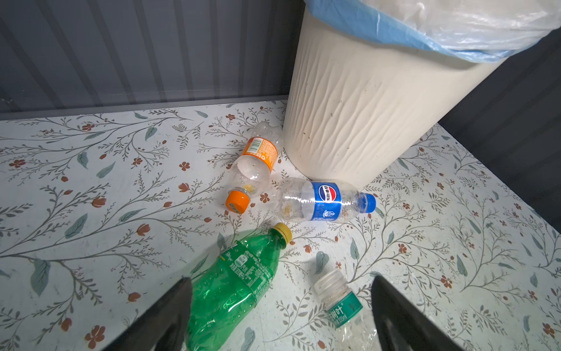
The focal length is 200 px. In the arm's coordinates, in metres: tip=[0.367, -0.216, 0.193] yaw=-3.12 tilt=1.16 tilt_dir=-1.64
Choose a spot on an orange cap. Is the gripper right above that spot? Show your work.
Orange cap: at (238, 200)
Where the gripper would land: (249, 325)
Gap right in the image ~ -0.029 m
Gap up in the image ~ 0.126 m
Image right, in the arm's axes = (cos(yaw), sin(yaw)) = (cos(-3.12), sin(-3.12)) = (-1.000, -0.022)
Image up, in the arm's axes = (-sin(yaw), cos(yaw)) = (0.022, -1.000)
Move = gap right * image right + gap up * image up = -0.029 * (-1.000, -0.022) + 0.126 * (0.022, -1.000) = (0.032, -0.125) m
Goal = tip + move = (0.367, -0.216) + (0.032, -0.125) = (0.399, -0.341) m
Distance to move = sqrt(0.032**2 + (-0.125)**2) = 0.129 m
Lined up (within 0.02 m)? 0.129 >= 0.02, so no
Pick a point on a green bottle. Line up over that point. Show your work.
Green bottle: at (228, 290)
Where the gripper would land: (249, 325)
Gap right in the image ~ -0.026 m
Gap up in the image ~ 0.025 m
Image right, in the arm's axes = (cos(yaw), sin(yaw)) = (cos(-3.12), sin(-3.12)) = (-1.000, -0.022)
Image up, in the arm's axes = (-sin(yaw), cos(yaw)) = (0.022, -1.000)
Move = gap right * image right + gap up * image up = -0.026 * (-1.000, -0.022) + 0.025 * (0.022, -1.000) = (0.027, -0.024) m
Goal = tip + move = (0.367, -0.216) + (0.027, -0.024) = (0.394, -0.240) m
Distance to move = sqrt(0.027**2 + (-0.024)**2) = 0.036 m
Lined up before moving (within 0.02 m)? 0.036 >= 0.02, so no
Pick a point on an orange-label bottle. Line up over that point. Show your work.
Orange-label bottle: at (260, 148)
Where the gripper would land: (249, 325)
Gap right in the image ~ -0.007 m (measured parallel to the ground, though from here the point appears right of the landing spot)
Gap up in the image ~ 0.205 m
Image right, in the arm's axes = (cos(yaw), sin(yaw)) = (cos(-3.12), sin(-3.12)) = (-1.000, -0.022)
Image up, in the arm's axes = (-sin(yaw), cos(yaw)) = (0.022, -1.000)
Move = gap right * image right + gap up * image up = -0.007 * (-1.000, -0.022) + 0.205 * (0.022, -1.000) = (0.012, -0.205) m
Goal = tip + move = (0.367, -0.216) + (0.012, -0.205) = (0.379, -0.421) m
Distance to move = sqrt(0.012**2 + (-0.205)**2) = 0.205 m
Lined up before moving (within 0.02 m)? 0.205 >= 0.02, so no
